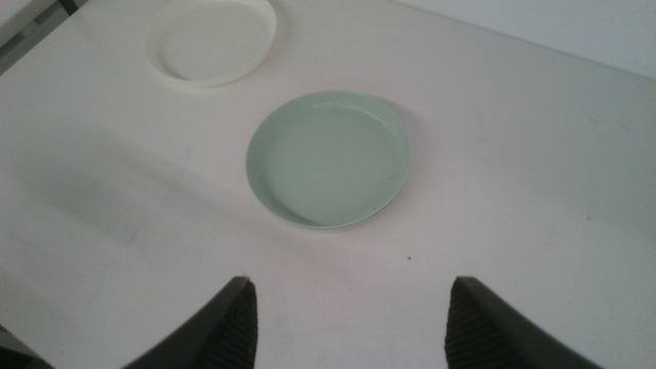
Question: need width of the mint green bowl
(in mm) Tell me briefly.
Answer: Side to side, the width of the mint green bowl is about 185 millimetres.

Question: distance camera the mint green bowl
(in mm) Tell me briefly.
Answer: The camera sees the mint green bowl at a depth of 534 millimetres.

